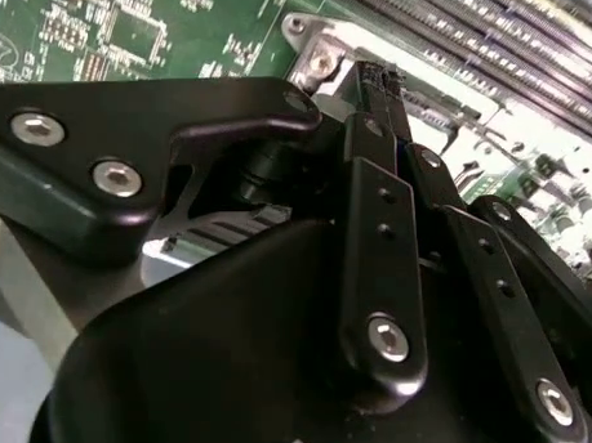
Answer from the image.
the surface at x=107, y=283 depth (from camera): 3 inches
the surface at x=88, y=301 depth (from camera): 3 inches
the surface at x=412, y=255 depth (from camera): 3 inches
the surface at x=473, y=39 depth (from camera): 6 inches
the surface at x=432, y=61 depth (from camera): 7 inches
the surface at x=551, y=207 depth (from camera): 8 inches
